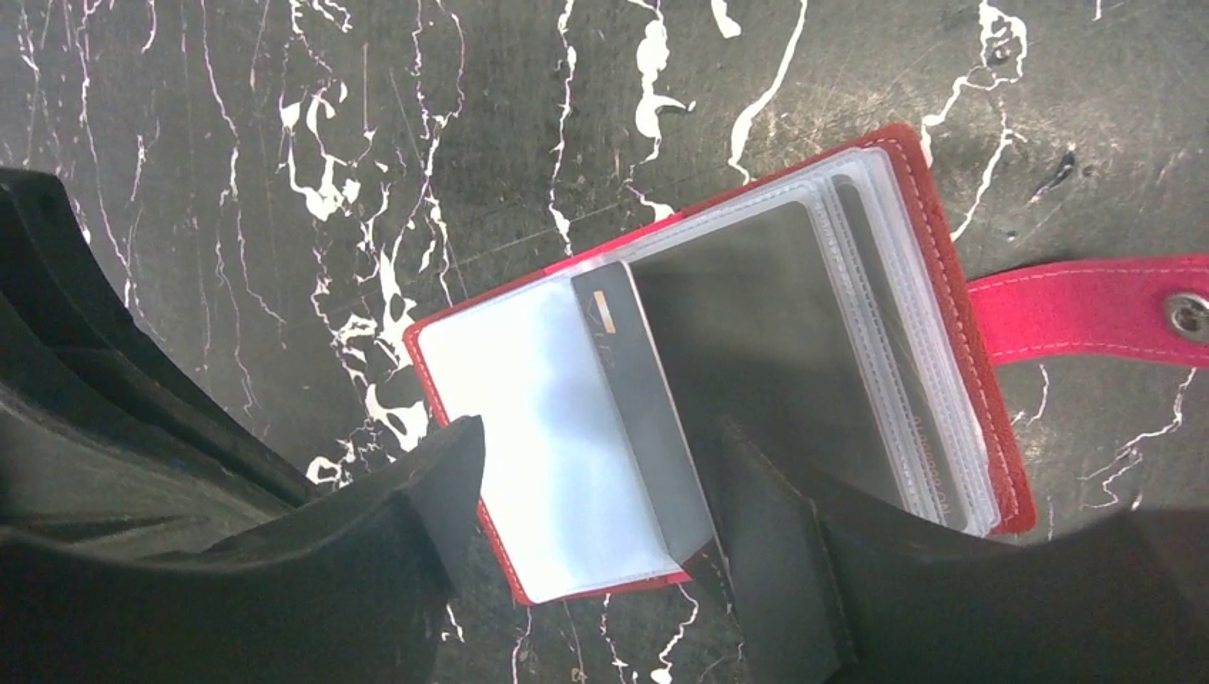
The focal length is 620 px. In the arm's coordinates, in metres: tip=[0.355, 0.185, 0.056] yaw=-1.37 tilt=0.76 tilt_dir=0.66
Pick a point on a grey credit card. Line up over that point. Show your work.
Grey credit card: pixel (623, 369)
Going straight down, the gripper lands at: (616, 390)
Error right in the picture ≈ 0.002 m
Error up in the picture ≈ 0.007 m
Picture right, in the arm's axes = (cos(yaw), sin(yaw)) = (cos(-1.37), sin(-1.37)) = (0.199, -0.980)
Picture up, in the arm's axes = (-sin(yaw), cos(yaw)) = (0.980, 0.199)
Move = error right × picture right + error up × picture up = 0.002 × (0.199, -0.980) + 0.007 × (0.980, 0.199) = (0.007, -0.001) m
Target = tip + move = (0.355, 0.185) + (0.007, -0.001) = (0.362, 0.184) m
Length of the move = √(0.007² + (-0.001)²) = 0.007 m
Lined up before moving (within 0.02 m)? 0.007 < 0.02, so yes
